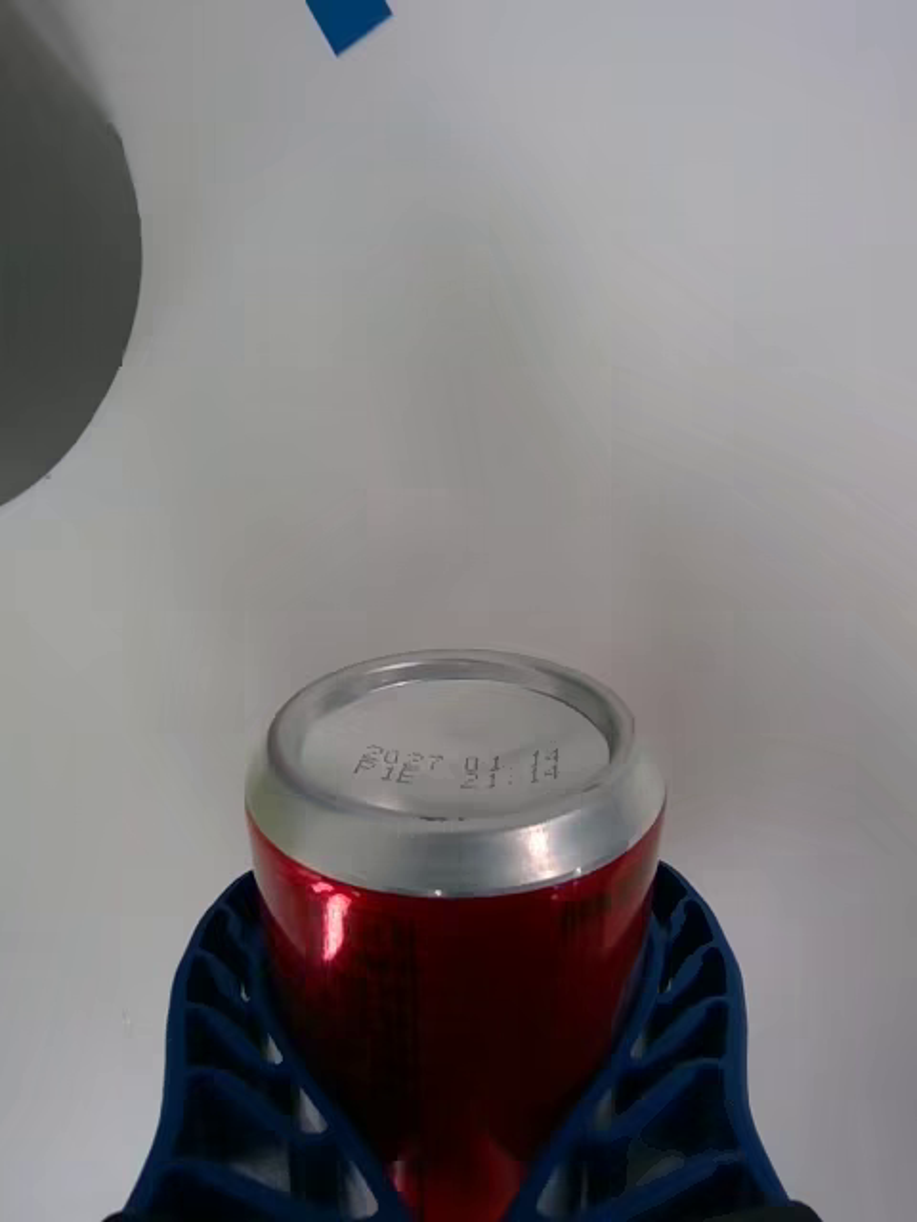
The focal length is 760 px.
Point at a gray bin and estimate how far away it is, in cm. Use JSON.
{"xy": [58, 308], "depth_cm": 19.3}
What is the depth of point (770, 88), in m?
0.18
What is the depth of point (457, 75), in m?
0.20
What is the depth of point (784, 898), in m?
0.18
